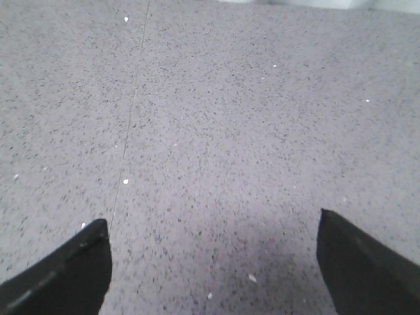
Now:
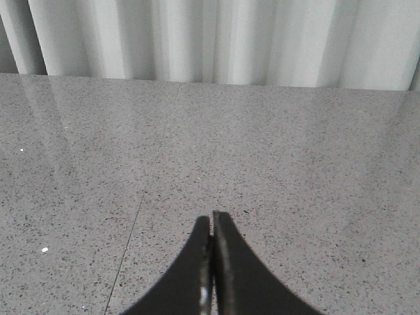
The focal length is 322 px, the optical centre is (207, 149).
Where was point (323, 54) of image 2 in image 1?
out of view
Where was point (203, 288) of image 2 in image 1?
on the gripper
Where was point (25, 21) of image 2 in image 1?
out of view
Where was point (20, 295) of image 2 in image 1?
out of view
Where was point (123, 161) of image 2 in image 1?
[72, 182]
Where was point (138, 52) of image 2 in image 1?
out of view
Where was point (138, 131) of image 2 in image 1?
[92, 115]
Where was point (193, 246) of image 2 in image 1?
on the gripper
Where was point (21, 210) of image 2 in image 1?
out of view
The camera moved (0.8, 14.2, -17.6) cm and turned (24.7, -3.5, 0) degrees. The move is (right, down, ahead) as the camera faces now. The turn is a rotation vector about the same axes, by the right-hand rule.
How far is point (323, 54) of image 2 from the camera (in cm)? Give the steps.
In image 1: out of view, so can't triangulate
Depth ~ 63.1 cm
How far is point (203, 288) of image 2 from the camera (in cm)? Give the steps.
In image 1: it moves with the camera, so can't triangulate
Depth ~ 7.1 cm
